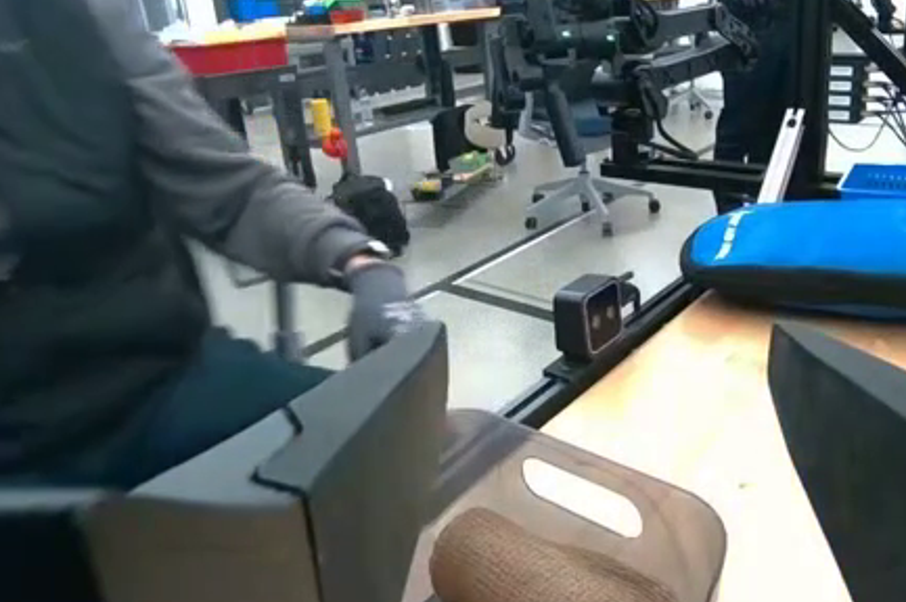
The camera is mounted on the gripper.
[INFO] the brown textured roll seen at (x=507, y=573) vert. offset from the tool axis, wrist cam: Down: 15 cm.
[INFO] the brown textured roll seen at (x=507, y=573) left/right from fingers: Left: 3 cm.
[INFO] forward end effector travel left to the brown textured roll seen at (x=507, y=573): 10 cm.
